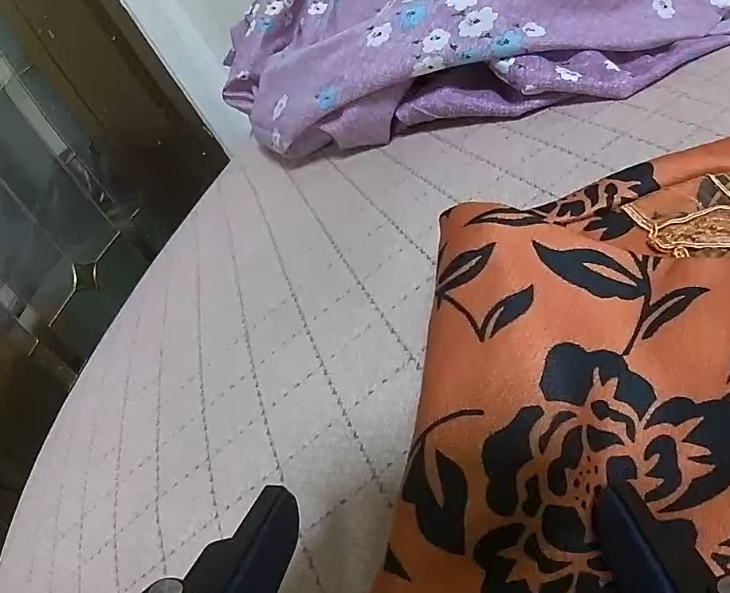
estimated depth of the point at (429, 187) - 29.3 centimetres
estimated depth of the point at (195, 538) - 17.9 centimetres
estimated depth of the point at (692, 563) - 6.2 centimetres
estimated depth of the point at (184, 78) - 91.7 centimetres
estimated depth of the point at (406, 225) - 27.3 centimetres
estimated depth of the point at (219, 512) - 18.3 centimetres
